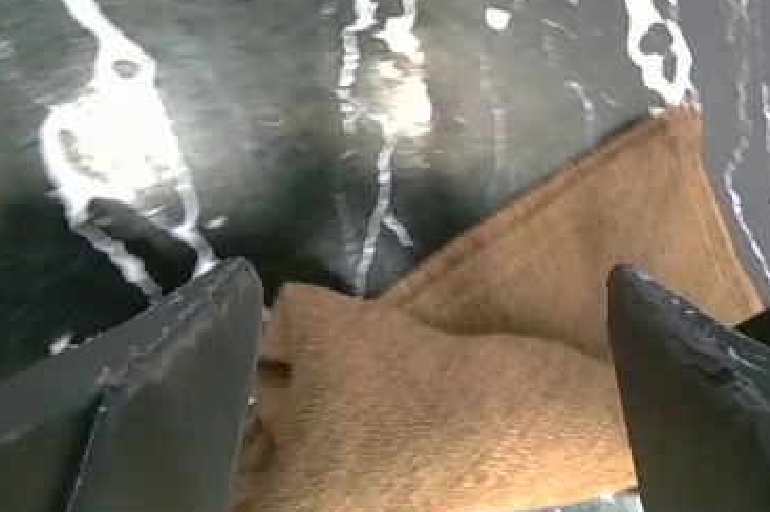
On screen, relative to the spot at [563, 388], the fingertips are higher.
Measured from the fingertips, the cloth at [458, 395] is 3.5cm away.
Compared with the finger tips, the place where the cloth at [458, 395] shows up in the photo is lower.
